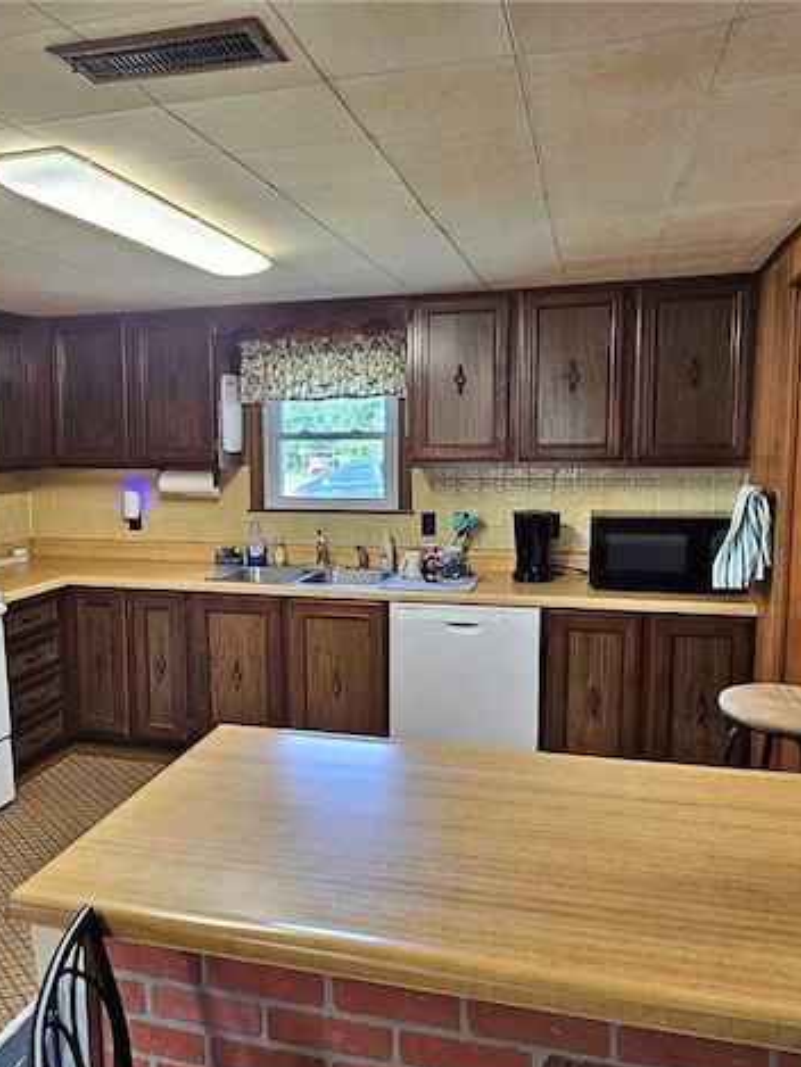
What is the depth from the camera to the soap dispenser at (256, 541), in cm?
464.8
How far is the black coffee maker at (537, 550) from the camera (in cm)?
408.2
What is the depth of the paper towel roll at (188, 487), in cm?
467.6
